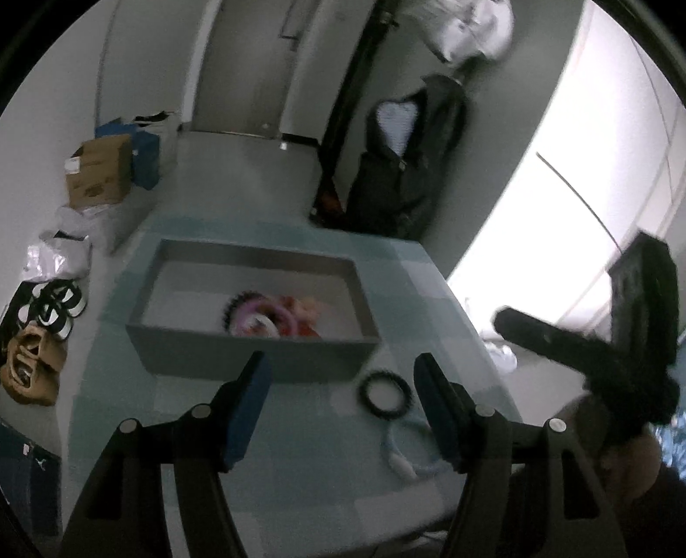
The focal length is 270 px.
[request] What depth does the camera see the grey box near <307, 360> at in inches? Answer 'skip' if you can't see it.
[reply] roughly 7.2in
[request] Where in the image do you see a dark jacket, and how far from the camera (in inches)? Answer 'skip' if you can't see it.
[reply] <411, 159>, 20.3in
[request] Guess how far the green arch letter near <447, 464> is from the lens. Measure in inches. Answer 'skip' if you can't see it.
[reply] skip
